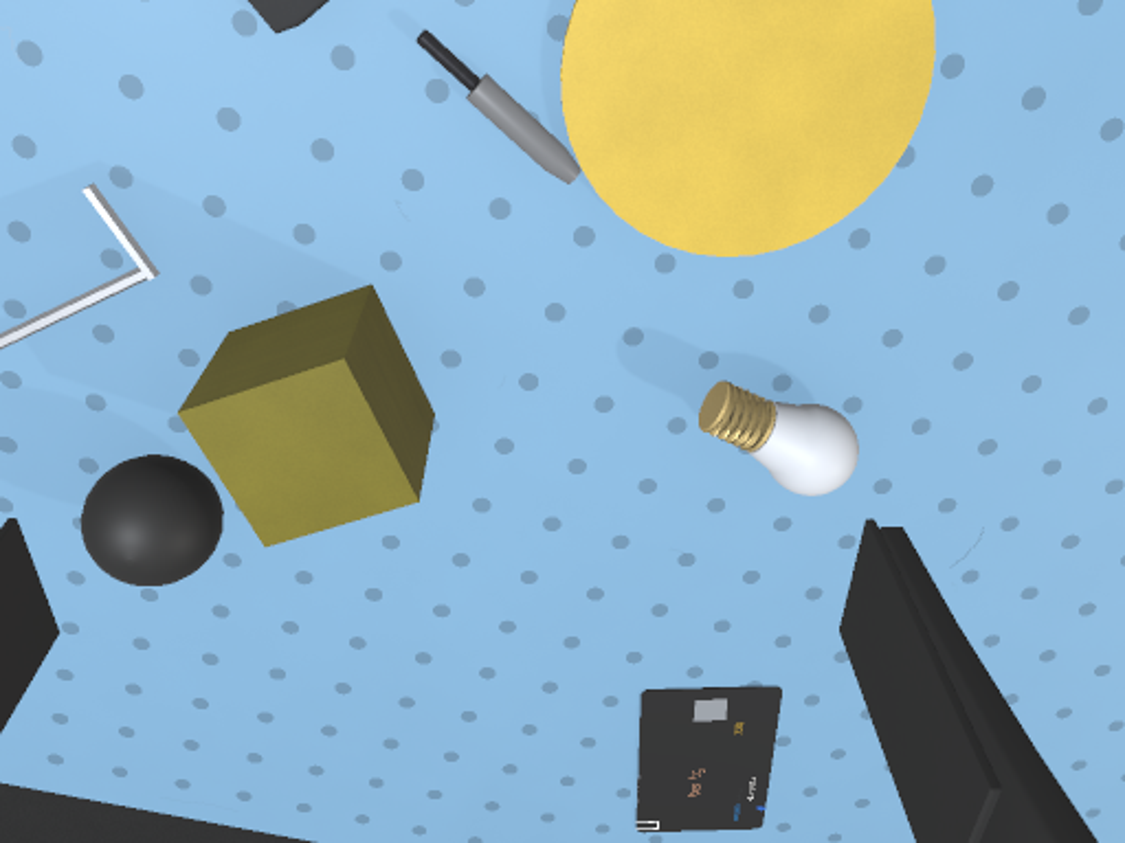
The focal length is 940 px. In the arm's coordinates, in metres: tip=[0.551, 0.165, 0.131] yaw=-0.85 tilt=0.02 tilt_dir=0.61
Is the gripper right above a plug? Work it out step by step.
Plug: at (506, 113)
Going straight down, the gripper lands at: (500, 154)
Offset right in the picture ≈ 0.002 m
Offset up in the picture ≈ 0.013 m
Picture right, in the arm's axes = (cos(yaw), sin(yaw)) = (cos(-0.85), sin(-0.85)) = (0.660, -0.751)
Picture up, in the arm's axes = (-sin(yaw), cos(yaw)) = (0.751, 0.660)
Move = offset right × picture right + offset up × picture up = 0.002 × (0.660, -0.751) + 0.013 × (0.751, 0.660) = (0.011, 0.007) m
New position = tip + move = (0.551, 0.165) + (0.011, 0.007) = (0.562, 0.172) m
Distance to move = √(0.011² + 0.007²) = 0.013 m
Lined up (within 0.02 m)? 0.013 < 0.02, so yes
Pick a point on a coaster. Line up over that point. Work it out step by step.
Coaster: at (743, 113)
Going straight down, the gripper lands at: (500, 154)
Offset right in the picture ≈ 0.063 m
Offset up in the picture ≈ 0.013 m
Picture right, in the arm's axes = (cos(yaw), sin(yaw)) = (cos(-0.85), sin(-0.85)) = (0.660, -0.751)
Picture up, in the arm's axes = (-sin(yaw), cos(yaw)) = (0.751, 0.660)
Move = offset right × picture right + offset up × picture up = 0.063 × (0.660, -0.751) + 0.013 × (0.751, 0.660) = (0.051, -0.039) m
New position = tip + move = (0.551, 0.165) + (0.051, -0.039) = (0.602, 0.126) m
Distance to move = √(0.051² + (-0.039)²) = 0.064 m
Lined up to begin with (within 0.02 m)? 0.064 ≥ 0.02, so no
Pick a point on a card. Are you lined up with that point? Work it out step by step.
Card: at (706, 758)
Going straight down, the gripper lands at: (500, 154)
Offset right in the picture ≈ 0.077 m
Offset up in the picture ≈ -0.241 m
Picture right, in the arm's axes = (cos(yaw), sin(yaw)) = (cos(-0.85), sin(-0.85)) = (0.660, -0.751)
Picture up, in the arm's axes = (-sin(yaw), cos(yaw)) = (0.751, 0.660)
Move = offset right × picture right + offset up × picture up = 0.077 × (0.660, -0.751) + (-0.241) × (0.751, 0.660) = (-0.130, -0.217) m
New position = tip + move = (0.551, 0.165) + (-0.130, -0.217) = (0.421, -0.052) m
Distance to move = √((-0.130)² + (-0.217)²) = 0.253 m
Lined up (within 0.02 m)? 0.253 ≥ 0.02, so no
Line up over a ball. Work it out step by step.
Ball: at (152, 521)
Going straight down, the gripper lands at: (500, 154)
Offset right in the picture ≈ -0.099 m
Offset up in the picture ≈ -0.095 m
Picture right, in the arm's axes = (cos(yaw), sin(yaw)) = (cos(-0.85), sin(-0.85)) = (0.660, -0.751)
Picture up, in the arm's axes = (-sin(yaw), cos(yaw)) = (0.751, 0.660)
Move = offset right × picture right + offset up × picture up = -0.099 × (0.660, -0.751) + (-0.095) × (0.751, 0.660) = (-0.137, 0.012) m
New position = tip + move = (0.551, 0.165) + (-0.137, 0.012) = (0.414, 0.177) m
Distance to move = √((-0.137)² + 0.012²) = 0.138 m
Lined up to begin with (within 0.02 m)? 0.138 ≥ 0.02, so no
